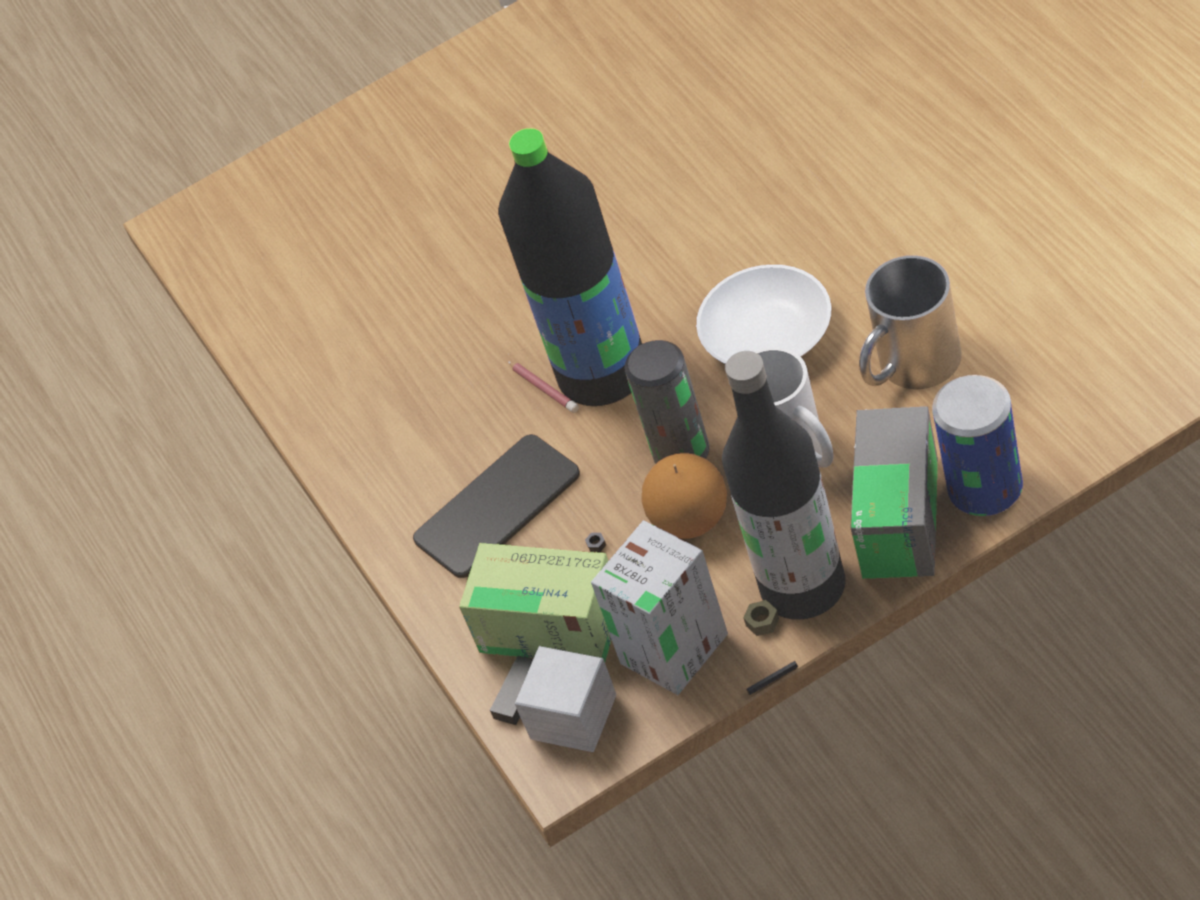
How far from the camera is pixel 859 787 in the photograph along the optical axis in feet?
10.855

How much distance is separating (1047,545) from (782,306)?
3.257 ft

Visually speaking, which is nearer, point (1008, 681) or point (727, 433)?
point (727, 433)

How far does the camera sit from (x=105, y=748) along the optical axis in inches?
141.02

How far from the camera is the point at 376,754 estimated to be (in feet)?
11.437

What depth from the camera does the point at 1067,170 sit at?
8.612ft

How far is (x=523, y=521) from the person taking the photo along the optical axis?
2.493 metres

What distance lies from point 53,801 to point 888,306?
1534 mm

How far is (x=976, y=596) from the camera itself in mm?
3441

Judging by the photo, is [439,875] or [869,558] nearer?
[869,558]

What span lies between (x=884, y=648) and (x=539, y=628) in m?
1.138

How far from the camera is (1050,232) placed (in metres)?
2.582

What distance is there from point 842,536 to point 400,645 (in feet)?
4.169

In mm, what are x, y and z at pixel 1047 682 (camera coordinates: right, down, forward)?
(543, 282, 3343)

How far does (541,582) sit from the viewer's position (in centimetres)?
236.4

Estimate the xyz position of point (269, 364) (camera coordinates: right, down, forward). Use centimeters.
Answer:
(-32.3, -8.3, 268.9)

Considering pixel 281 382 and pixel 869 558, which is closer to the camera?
pixel 869 558

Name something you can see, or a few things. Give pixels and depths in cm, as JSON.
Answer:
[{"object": "mug", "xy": [911, 324], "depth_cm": 243.0}, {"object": "box", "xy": [660, 607], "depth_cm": 226.5}]
